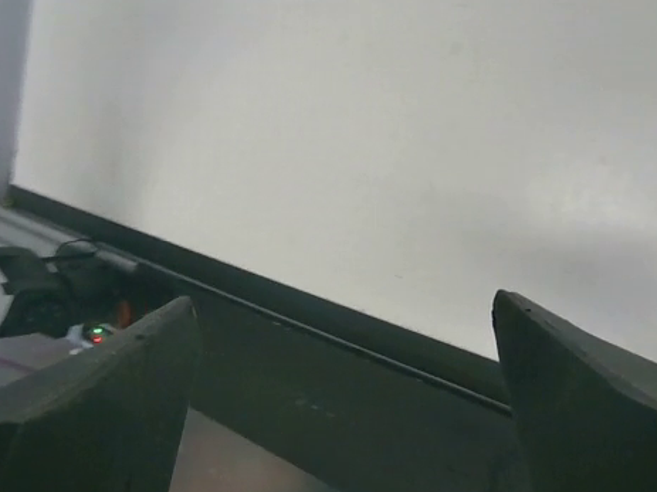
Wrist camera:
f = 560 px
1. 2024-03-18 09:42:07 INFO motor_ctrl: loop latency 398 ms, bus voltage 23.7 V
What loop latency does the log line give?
The loop latency is 398 ms.
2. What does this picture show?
A close view past two dark gripper fingers of a plain white surface with a dark edge, with some black equipment and small lit lights at the left.
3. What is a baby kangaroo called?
A joey
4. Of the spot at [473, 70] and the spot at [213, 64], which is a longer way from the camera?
The spot at [213, 64] is the more distant one.
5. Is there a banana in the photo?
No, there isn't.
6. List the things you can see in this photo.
White surface, dark strip along its edge, two dark gripper fingers, black device, small lights
